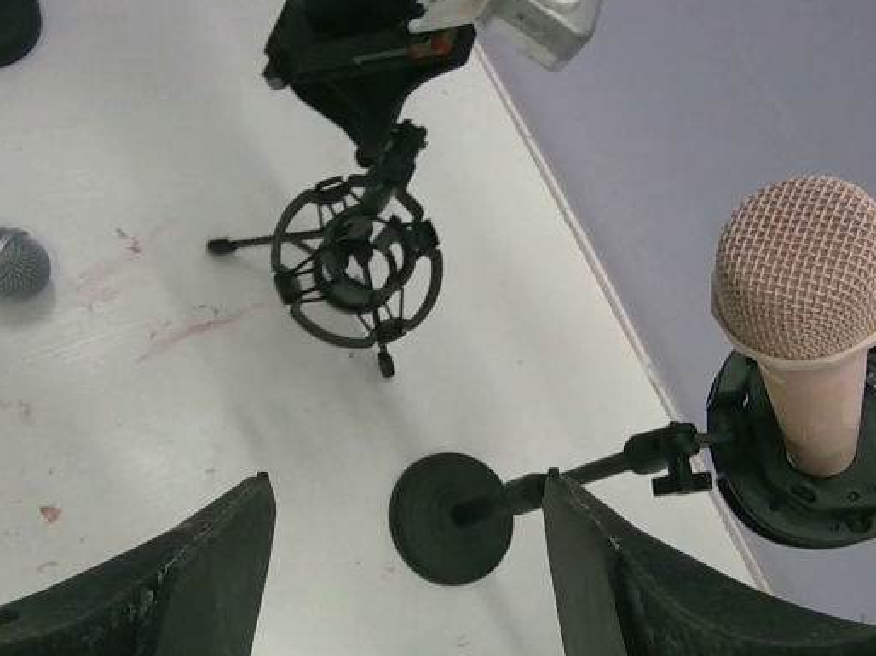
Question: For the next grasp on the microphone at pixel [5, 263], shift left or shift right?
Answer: Looks like left.

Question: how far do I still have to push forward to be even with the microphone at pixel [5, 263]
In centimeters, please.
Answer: Roughly 27.3 centimeters.

